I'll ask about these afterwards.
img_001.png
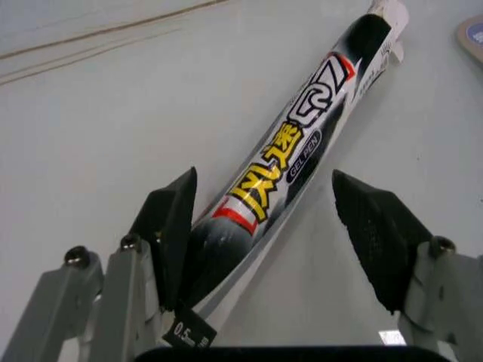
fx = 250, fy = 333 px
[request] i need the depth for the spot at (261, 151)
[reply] It's about 11.5 centimeters away.
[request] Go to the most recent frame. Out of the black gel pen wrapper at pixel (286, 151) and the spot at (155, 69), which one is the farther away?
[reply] Farther: the spot at (155, 69)
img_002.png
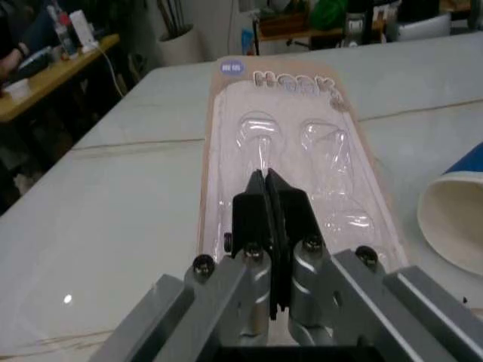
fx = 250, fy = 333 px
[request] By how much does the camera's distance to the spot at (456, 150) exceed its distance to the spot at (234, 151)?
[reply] It's 17.8 centimeters deeper.
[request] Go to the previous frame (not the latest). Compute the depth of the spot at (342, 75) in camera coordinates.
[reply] The spot at (342, 75) sits about 12.4 centimeters away.
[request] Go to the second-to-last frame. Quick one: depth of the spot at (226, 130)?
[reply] It's about 15.9 centimeters away.
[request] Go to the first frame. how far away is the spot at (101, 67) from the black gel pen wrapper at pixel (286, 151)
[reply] 17.3 centimeters
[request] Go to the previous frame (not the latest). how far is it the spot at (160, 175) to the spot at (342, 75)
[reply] Close to 11.2 centimeters.
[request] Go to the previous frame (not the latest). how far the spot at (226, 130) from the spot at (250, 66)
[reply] I'd say 4.7 centimeters.
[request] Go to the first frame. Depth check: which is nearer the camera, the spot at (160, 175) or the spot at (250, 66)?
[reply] Should be the spot at (160, 175).
